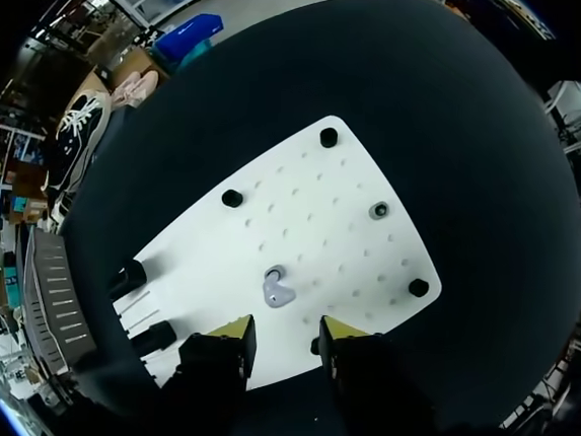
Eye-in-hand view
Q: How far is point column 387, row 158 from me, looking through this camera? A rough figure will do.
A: 15 cm
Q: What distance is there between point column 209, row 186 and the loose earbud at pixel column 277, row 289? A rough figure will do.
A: 10 cm
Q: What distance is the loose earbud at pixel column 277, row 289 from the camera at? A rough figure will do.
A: 11 cm
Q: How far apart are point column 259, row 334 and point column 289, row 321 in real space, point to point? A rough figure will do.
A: 3 cm
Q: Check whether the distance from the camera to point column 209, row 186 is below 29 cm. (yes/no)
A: yes
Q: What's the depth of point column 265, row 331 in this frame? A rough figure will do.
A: 14 cm
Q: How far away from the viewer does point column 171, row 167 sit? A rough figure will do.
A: 18 cm
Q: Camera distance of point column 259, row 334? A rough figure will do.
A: 14 cm
